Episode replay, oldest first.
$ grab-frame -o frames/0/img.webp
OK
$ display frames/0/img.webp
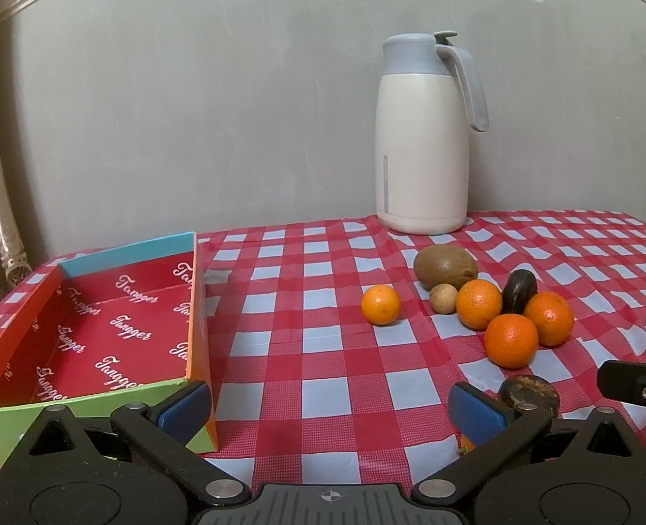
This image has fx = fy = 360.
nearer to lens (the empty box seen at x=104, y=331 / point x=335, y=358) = point x=335, y=358
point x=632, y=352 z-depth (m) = 0.199
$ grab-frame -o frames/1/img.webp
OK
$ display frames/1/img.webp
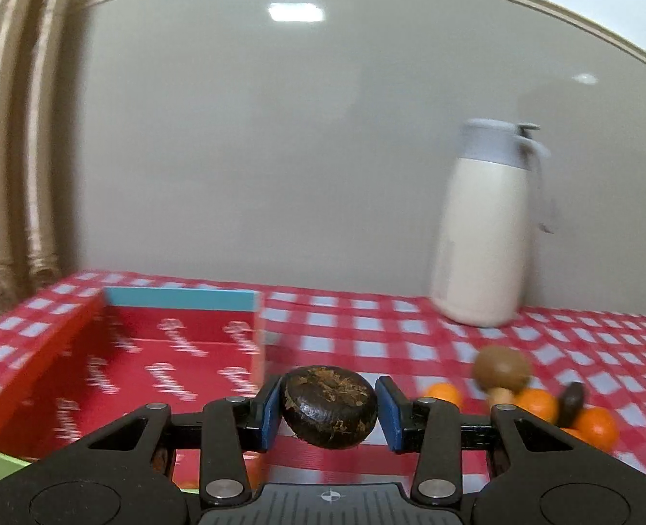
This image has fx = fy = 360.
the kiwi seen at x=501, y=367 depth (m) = 0.269
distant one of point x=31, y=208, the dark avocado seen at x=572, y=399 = point x=31, y=208
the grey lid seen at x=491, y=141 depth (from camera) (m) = 0.379
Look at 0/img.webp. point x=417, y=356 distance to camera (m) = 0.241
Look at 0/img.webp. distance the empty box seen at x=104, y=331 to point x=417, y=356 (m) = 0.274
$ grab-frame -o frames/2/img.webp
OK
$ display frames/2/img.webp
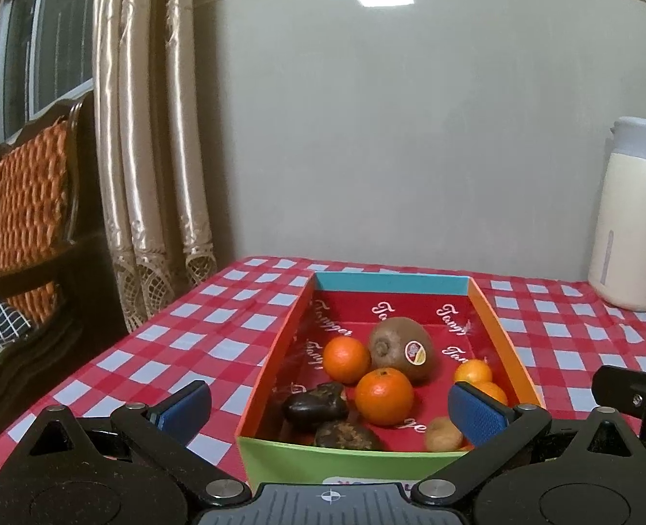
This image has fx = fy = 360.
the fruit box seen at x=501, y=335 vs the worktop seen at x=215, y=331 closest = fruit box
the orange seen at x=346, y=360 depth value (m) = 0.264
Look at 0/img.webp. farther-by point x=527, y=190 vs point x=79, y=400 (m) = 0.429
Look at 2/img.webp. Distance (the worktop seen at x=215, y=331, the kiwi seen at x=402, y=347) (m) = 0.204
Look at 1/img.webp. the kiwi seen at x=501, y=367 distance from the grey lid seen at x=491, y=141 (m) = 0.262
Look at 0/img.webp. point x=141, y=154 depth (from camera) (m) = 0.516
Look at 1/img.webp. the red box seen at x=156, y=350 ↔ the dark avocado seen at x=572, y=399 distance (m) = 0.367
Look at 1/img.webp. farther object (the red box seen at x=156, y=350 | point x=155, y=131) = point x=155, y=131
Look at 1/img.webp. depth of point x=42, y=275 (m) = 0.507
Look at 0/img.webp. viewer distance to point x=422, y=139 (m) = 0.400
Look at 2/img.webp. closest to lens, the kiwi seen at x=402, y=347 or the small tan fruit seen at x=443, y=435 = small tan fruit
